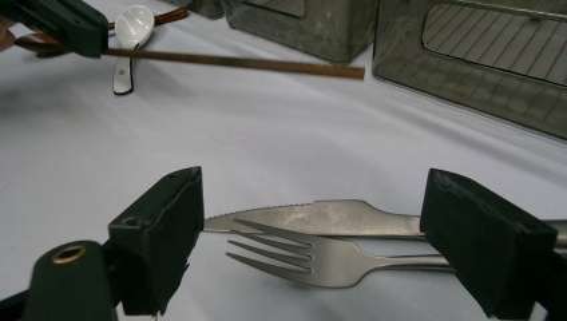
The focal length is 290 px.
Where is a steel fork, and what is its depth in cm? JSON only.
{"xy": [333, 264], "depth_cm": 13.3}
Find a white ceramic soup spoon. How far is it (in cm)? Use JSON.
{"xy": [134, 22], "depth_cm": 30.5}
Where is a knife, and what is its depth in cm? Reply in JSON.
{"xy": [337, 217], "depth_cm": 14.8}
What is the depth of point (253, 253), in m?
0.142
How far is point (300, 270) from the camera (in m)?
0.133
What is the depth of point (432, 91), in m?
0.192
